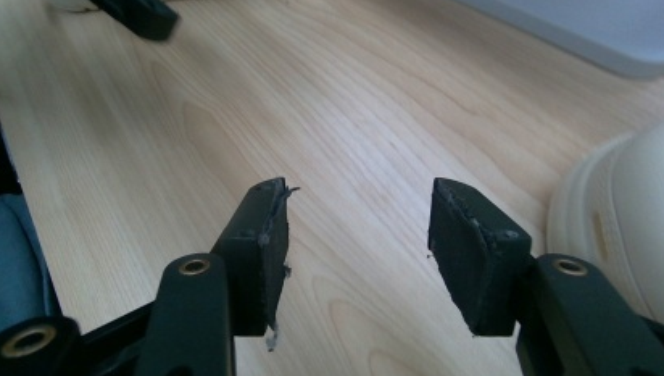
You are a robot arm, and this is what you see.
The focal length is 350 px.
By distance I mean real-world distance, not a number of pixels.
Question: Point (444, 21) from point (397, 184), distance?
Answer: 12.5 cm

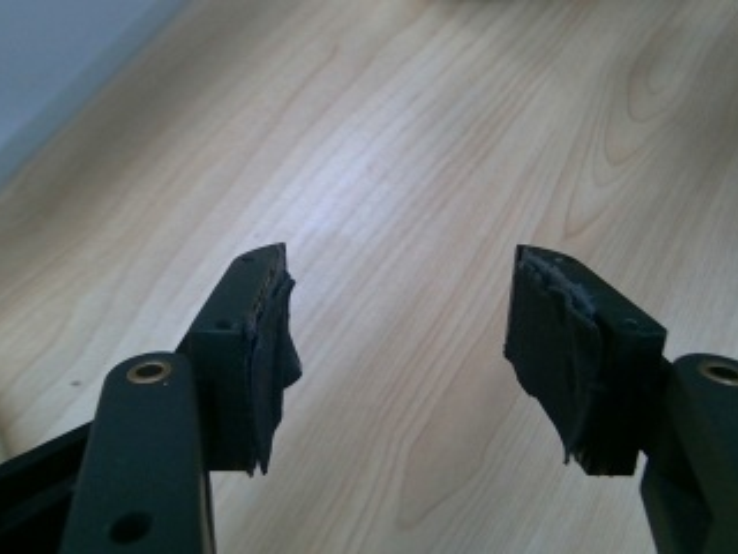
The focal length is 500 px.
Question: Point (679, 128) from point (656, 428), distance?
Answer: 21.4 cm

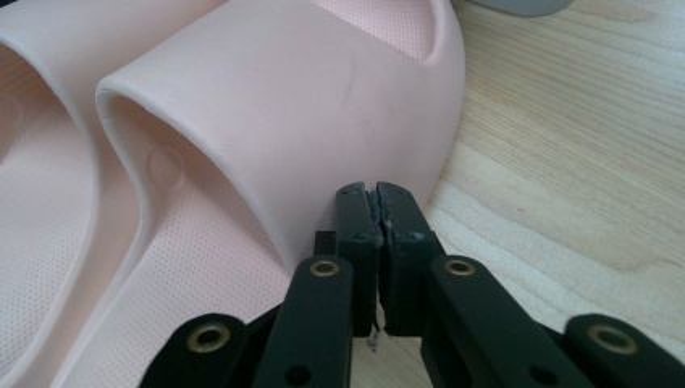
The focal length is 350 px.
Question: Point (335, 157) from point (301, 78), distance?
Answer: 2.4 cm

